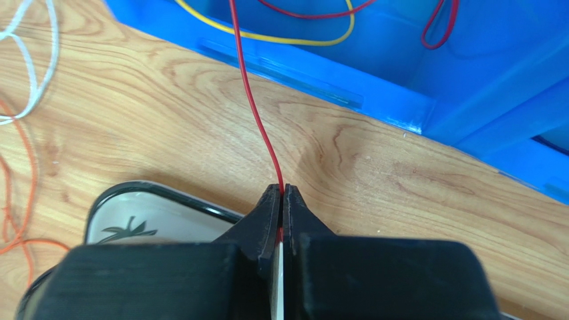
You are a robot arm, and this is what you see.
Hey, which is nearer the camera, the surface at <118, 187> or the surface at <435, 87>? the surface at <435, 87>
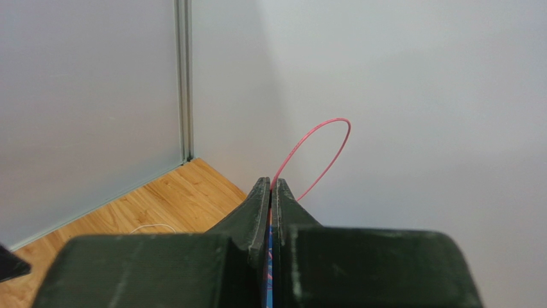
Hey, which is nearer the camera, the surface at <512, 167> or the surface at <119, 128>? the surface at <512, 167>
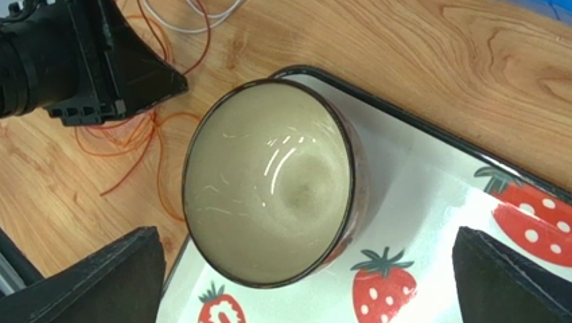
Hey, which is nearer the camera, the surface at <482, 167> or the surface at <279, 315>? the surface at <482, 167>
